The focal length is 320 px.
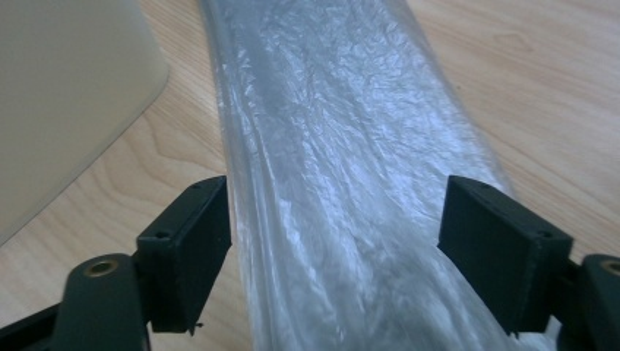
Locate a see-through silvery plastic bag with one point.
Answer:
(344, 168)

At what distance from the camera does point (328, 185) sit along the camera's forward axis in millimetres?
139

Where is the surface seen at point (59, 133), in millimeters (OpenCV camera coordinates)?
(-102, -17, 129)

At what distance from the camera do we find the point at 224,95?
0.162m

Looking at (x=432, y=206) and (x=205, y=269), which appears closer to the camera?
(x=205, y=269)

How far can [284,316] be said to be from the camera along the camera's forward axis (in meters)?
0.120

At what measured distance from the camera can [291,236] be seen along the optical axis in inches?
5.15

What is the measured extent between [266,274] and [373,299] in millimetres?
42

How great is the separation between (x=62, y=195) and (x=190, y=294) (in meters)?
0.114

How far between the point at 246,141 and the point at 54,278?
0.096 metres

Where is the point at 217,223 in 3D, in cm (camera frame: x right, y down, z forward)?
(-2.5, 1.3, 8.6)

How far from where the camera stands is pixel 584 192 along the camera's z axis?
13.8 centimetres

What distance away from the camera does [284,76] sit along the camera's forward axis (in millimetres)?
161

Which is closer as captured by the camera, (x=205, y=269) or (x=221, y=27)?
(x=205, y=269)

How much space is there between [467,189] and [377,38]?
0.117 m

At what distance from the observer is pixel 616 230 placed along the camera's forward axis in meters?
0.131

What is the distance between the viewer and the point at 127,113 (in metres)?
0.153

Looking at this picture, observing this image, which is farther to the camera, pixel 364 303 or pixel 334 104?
pixel 334 104
